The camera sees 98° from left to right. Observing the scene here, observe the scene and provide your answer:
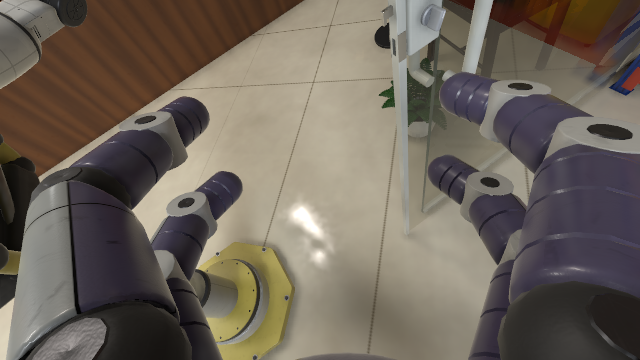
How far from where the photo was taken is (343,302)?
1285 millimetres

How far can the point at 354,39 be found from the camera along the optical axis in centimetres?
212.1

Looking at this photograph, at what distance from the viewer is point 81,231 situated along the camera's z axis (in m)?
0.08

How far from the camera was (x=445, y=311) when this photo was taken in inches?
45.72

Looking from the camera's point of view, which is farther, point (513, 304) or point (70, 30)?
point (70, 30)

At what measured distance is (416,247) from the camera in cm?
130.9

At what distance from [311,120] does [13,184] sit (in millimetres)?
1462

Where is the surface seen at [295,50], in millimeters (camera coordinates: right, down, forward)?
(-197, -1039, 2258)

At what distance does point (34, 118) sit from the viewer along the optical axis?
2.12m

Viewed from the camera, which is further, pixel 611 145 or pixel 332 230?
pixel 332 230

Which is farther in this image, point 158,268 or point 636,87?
point 636,87

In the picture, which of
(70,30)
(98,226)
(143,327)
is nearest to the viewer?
(143,327)

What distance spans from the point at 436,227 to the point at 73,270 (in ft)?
4.64

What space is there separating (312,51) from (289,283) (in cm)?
172.1

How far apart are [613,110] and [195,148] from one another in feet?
7.93

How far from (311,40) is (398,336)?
2118 millimetres

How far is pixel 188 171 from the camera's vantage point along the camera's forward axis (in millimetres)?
1954

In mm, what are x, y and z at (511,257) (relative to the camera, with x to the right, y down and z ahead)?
(90, 36, 132)

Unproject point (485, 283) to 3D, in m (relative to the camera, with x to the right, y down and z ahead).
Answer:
(0.687, 0.430, 1.168)

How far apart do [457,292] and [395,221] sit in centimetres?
39.7

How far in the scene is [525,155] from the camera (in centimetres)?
11.8

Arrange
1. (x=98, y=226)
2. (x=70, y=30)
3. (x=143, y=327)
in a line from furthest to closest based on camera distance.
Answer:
(x=70, y=30), (x=98, y=226), (x=143, y=327)

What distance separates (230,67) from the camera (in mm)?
2397
